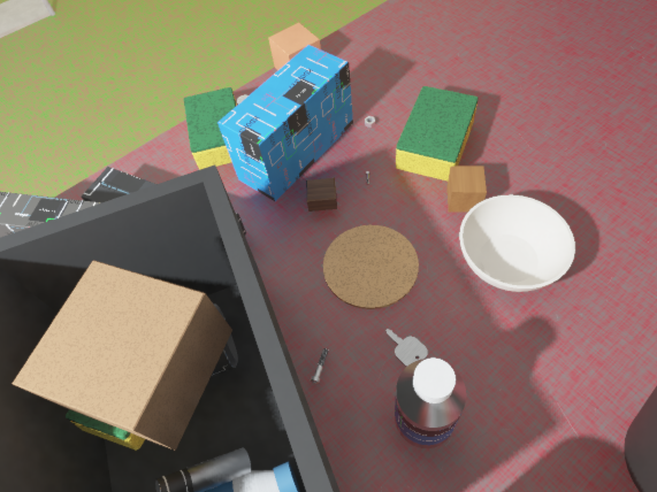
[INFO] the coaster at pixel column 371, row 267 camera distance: 0.557 meters
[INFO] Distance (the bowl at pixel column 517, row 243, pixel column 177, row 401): 0.382 meters
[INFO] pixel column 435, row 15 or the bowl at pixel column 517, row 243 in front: The bowl at pixel column 517, row 243
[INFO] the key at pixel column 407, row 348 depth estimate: 0.504 meters
